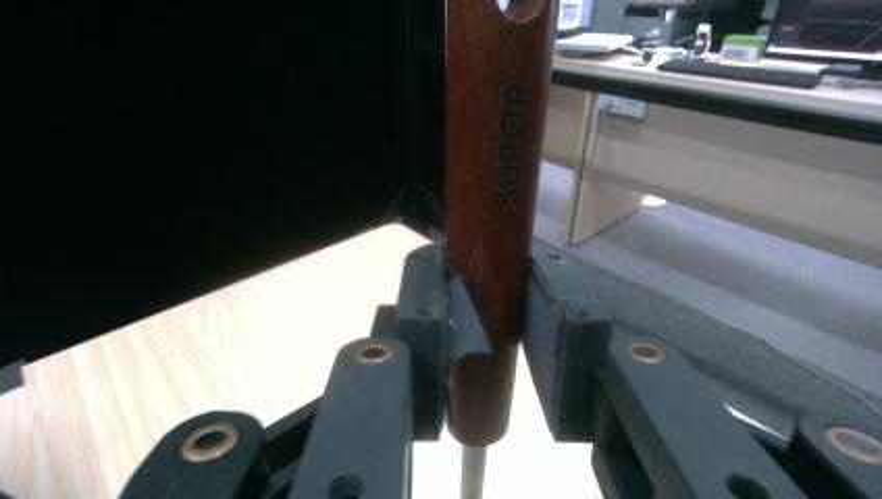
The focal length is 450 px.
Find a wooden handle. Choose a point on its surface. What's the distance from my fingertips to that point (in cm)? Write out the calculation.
Where the fingertips would meet: pixel (476, 275), depth ≈ 11.2 cm
Wooden handle: pixel (500, 42), depth ≈ 7.2 cm
Forward = object depth − fingertip depth = 7.2 − 11.2 = -4.0 cm
Right of the fingertips ≈ 0.1 cm
Down from the fingertips ≈ -3.9 cm
Straight-line distance = √(forward² + right² + down²) = √((-4.0)² + 0.1² + (-3.9)²) = 5.6 cm
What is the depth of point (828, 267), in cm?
174.5
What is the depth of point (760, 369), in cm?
130.9
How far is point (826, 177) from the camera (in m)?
1.204
